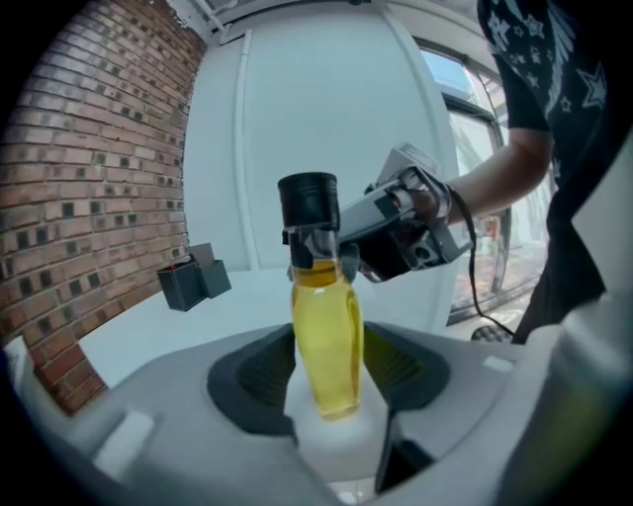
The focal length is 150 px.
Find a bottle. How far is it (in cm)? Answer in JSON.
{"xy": [326, 309], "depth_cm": 7.4}
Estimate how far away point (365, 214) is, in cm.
12.4
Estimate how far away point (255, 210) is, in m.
0.591
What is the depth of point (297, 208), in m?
0.069
